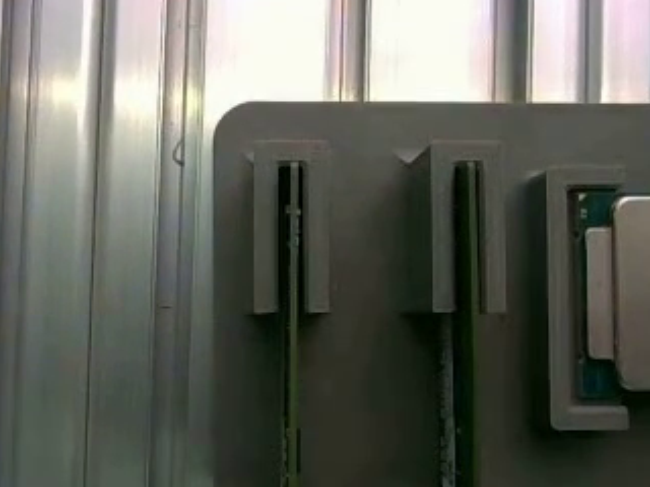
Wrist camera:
Question: Distance of the surface at (545, 17) from the lens? Reply in plain English.
Answer: Close to 0.205 m.

Question: Now find how far the surface at (149, 414) is from the surface at (291, 210). Reply in plain English.
Answer: Looks like 0.062 m.

Question: In terms of distance to the camera, which is greater: the surface at (126, 197) or the surface at (291, 210)? Reply in plain English.
Answer: The surface at (126, 197).

Question: depth of the surface at (179, 333)
Reply in plain English.
Answer: Approximately 0.187 m.

